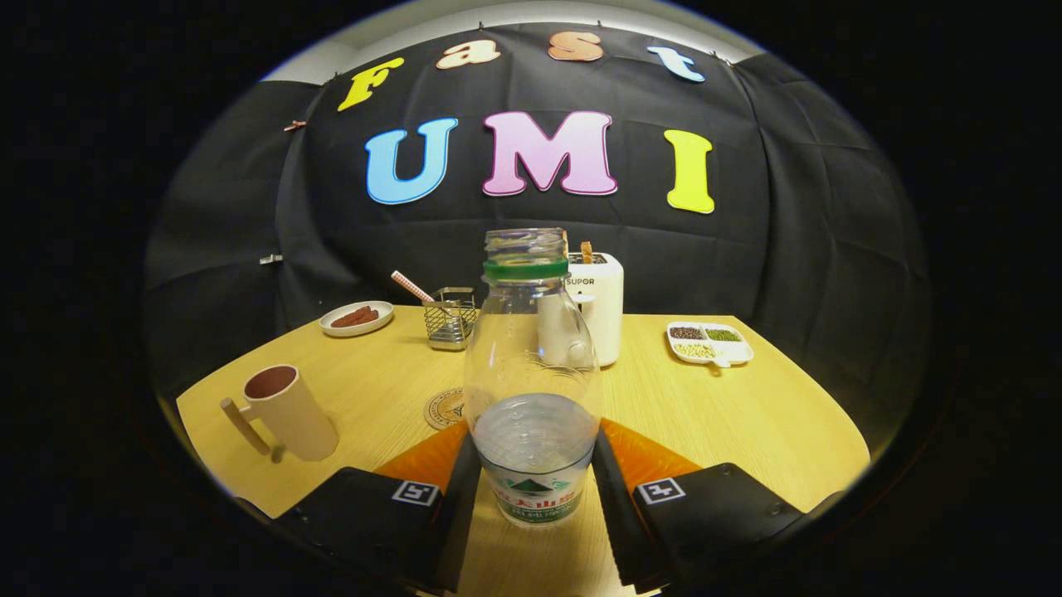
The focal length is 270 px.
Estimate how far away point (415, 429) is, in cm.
24.2
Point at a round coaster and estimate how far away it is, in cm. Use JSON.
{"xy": [444, 407], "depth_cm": 28.4}
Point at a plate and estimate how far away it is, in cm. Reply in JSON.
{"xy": [385, 308], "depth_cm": 64.4}
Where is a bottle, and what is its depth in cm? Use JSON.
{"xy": [533, 395], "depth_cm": 9.1}
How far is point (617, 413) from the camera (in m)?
0.28
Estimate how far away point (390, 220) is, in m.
0.70
